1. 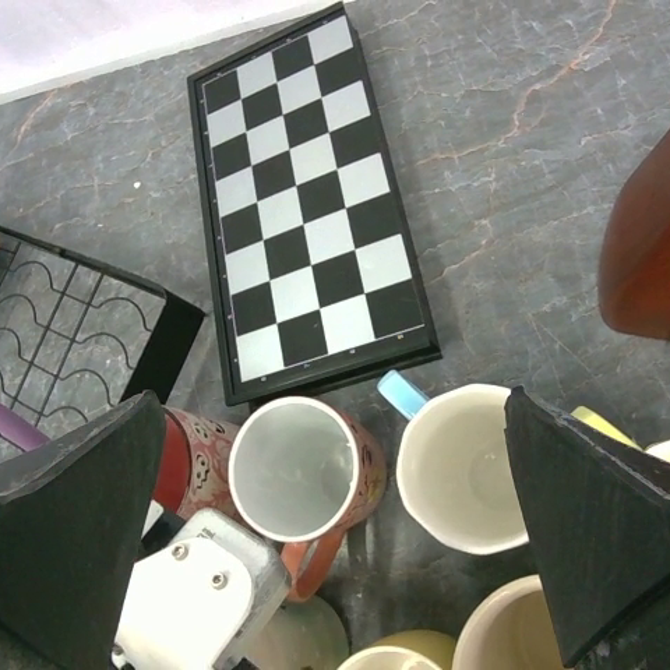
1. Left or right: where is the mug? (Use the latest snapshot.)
right
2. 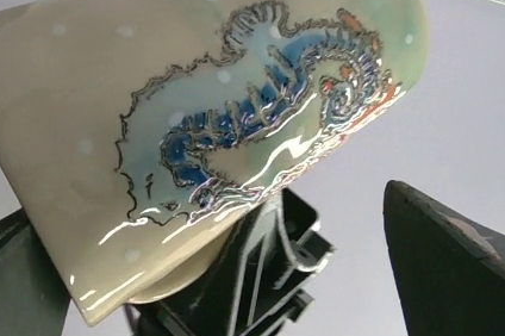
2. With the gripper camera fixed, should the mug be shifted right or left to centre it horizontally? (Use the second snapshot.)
right
